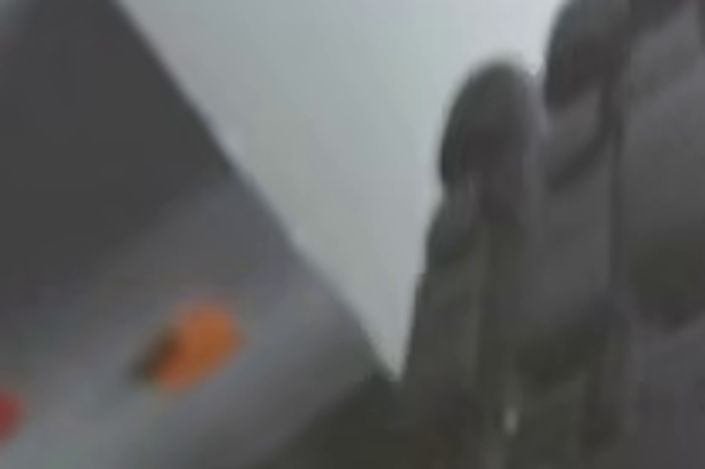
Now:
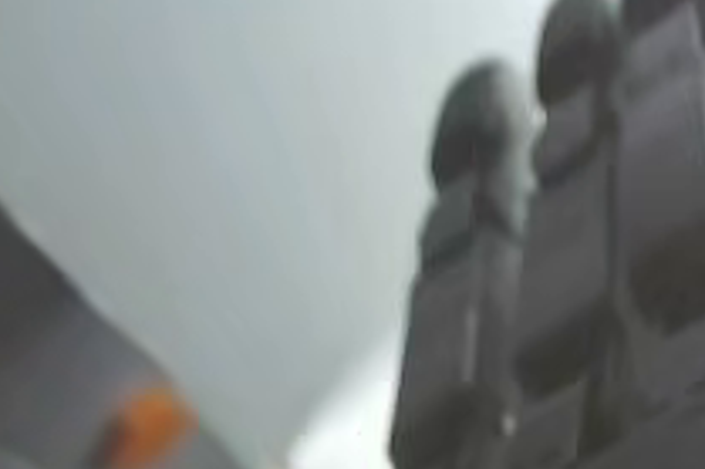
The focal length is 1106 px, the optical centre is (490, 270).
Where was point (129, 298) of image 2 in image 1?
[353, 247]
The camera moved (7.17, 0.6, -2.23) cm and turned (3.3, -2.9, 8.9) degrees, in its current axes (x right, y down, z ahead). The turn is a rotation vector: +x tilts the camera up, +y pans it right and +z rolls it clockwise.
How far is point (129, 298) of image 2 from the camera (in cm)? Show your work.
Same point in image 1: (353, 247)
Lens distortion: small
Without the rotation = (353, 247) rotated by (-3.3, 2.9, -8.9) degrees = (412, 328)
Parallax in x = 412 − 129 = 283 px
Pixels from centre = 412 − 490 = -78 px
Depth = (focal length × move right − pixels from centre × move ahead) ÷ parallax = (1106 × 7.17 − (-78) × (-2.23)) ÷ 283 = (7930.02 − 173.94) ÷ 283 = 7756.08 ÷ 283 = 27.4 cm
